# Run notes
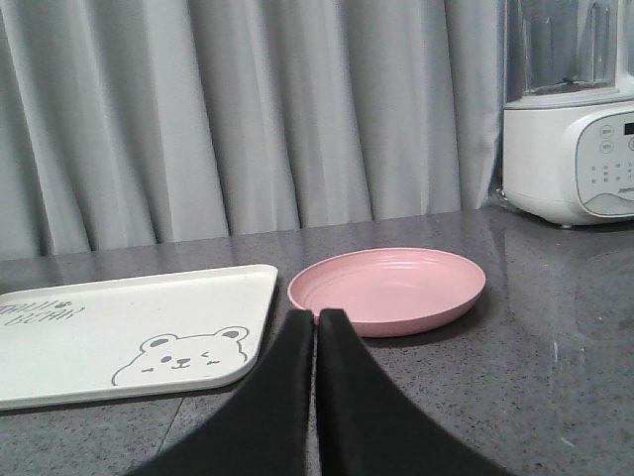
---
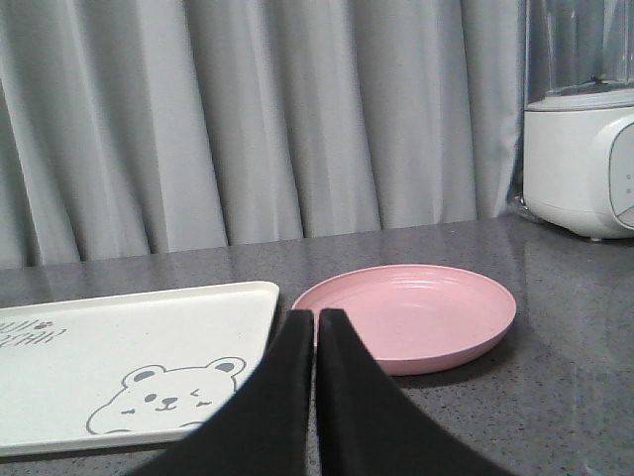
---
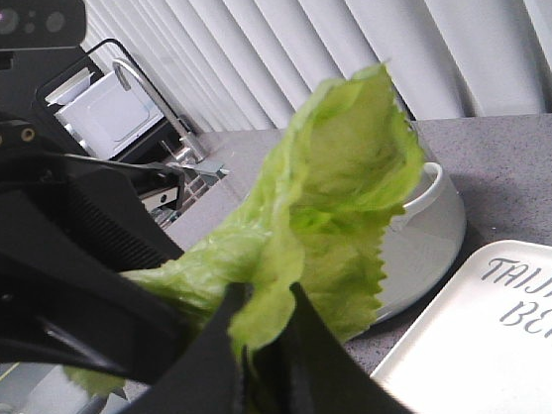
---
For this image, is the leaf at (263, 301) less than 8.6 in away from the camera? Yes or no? Yes
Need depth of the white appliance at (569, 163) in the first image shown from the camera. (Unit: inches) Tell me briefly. Approximately 24.9 in.
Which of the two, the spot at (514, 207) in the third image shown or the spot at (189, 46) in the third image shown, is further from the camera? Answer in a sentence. The more distant is the spot at (189, 46) in the third image shown.
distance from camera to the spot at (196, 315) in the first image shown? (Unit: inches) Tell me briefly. Estimated at 21.1 in.
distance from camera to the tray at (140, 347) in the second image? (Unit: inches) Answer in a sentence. Its depth is about 18.9 in.
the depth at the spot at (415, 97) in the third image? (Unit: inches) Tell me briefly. Depth: 32.1 in.
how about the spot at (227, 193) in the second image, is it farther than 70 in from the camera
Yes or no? No
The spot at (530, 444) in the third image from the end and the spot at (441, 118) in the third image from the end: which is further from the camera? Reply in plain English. Looks like the spot at (441, 118) in the third image from the end.
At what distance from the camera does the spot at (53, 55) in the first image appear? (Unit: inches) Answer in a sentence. It's about 32.4 in away.
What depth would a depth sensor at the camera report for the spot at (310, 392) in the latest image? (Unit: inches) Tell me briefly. 2.9 in, roughly.
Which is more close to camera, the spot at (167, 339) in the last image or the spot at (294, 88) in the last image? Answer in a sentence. The spot at (167, 339) in the last image is closest.
